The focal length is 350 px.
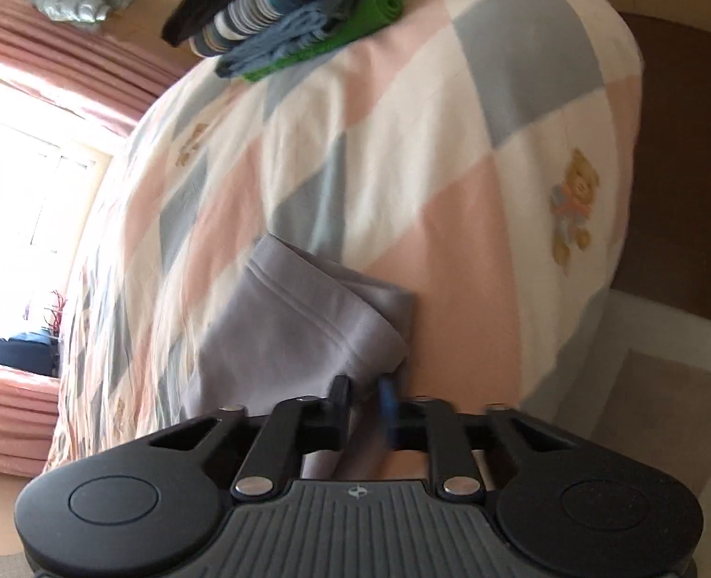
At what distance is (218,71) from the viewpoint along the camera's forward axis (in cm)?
43.0

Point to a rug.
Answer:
(666, 385)

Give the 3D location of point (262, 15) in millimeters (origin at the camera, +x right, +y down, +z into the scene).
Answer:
(-105, -311, 296)

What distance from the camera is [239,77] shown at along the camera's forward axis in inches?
19.43

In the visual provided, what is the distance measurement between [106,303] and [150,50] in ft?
5.429

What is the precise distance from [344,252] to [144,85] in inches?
79.33

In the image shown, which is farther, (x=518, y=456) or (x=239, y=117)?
(x=239, y=117)

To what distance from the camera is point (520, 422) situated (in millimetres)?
79

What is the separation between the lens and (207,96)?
51.7 cm

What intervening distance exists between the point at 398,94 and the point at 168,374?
1.258ft

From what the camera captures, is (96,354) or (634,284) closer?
(634,284)

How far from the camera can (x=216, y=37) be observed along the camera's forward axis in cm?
34.4

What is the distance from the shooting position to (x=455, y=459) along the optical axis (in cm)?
6.4

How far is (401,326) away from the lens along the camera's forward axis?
0.601 ft

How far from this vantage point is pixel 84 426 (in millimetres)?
708

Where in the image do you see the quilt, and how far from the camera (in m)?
(409, 174), 0.219 m

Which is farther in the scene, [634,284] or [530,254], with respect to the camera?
[634,284]

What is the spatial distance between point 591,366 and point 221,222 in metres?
0.677

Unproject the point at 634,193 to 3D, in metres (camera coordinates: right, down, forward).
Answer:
(0.611, -0.218, 0.568)
